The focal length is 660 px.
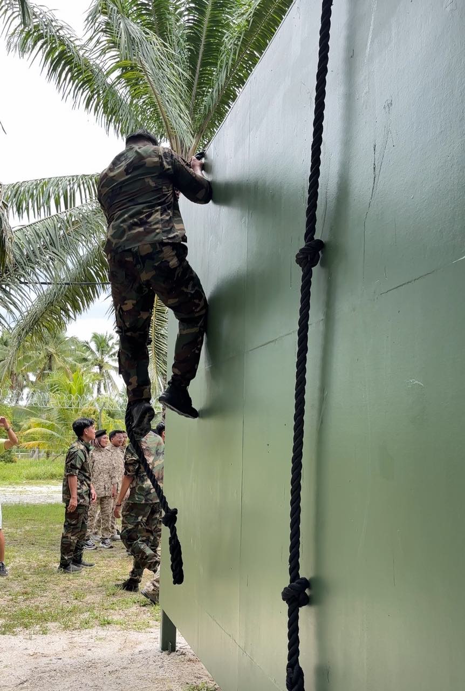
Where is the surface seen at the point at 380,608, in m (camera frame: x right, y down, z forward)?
(0.33, 0.59, 1.49)

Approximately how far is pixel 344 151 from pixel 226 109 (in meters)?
10.0

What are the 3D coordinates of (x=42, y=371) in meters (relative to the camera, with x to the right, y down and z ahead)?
(-11.94, 1.65, 41.44)

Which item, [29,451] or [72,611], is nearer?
[72,611]

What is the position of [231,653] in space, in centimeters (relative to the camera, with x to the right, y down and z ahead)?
(-1, 126, 270)

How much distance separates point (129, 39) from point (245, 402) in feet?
26.1

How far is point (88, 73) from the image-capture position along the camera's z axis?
1107 cm

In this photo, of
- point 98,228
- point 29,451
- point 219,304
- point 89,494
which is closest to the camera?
point 219,304

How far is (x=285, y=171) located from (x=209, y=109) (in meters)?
9.18

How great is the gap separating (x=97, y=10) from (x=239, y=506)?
9.41 metres

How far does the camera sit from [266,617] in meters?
2.26

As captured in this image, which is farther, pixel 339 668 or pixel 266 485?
pixel 266 485

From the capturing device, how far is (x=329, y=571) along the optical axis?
69.3 inches

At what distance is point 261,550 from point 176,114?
8638 millimetres

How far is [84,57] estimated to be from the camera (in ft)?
35.2

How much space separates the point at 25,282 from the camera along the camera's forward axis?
12070 mm

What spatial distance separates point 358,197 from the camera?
5.66 feet

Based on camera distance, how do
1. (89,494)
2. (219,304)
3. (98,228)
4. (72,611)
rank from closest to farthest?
(219,304) < (72,611) < (89,494) < (98,228)

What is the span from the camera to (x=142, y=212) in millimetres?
3002

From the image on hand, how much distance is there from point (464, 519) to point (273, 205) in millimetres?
1522

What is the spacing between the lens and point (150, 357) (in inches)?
486

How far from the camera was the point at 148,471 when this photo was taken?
127 inches
